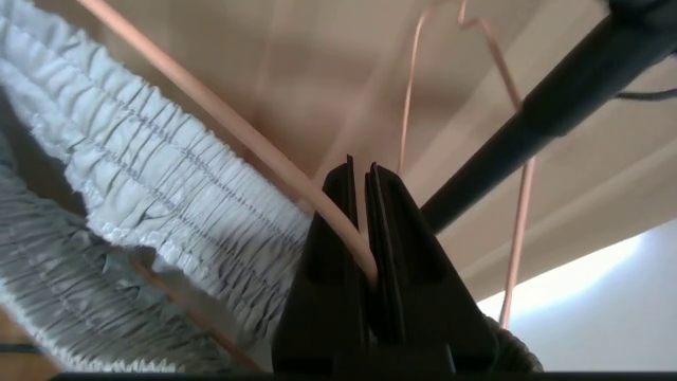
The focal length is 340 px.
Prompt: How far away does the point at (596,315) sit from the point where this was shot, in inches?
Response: 34.7in.

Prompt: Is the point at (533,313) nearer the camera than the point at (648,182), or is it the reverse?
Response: The point at (648,182).

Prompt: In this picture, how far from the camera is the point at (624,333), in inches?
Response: 32.7in.

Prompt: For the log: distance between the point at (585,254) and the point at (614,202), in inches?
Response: 9.1in.

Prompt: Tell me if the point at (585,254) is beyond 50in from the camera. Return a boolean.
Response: False

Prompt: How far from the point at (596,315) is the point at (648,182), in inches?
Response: 16.7in.

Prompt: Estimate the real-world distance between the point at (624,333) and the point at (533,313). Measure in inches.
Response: 8.1in.

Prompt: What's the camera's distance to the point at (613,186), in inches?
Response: 25.9in.

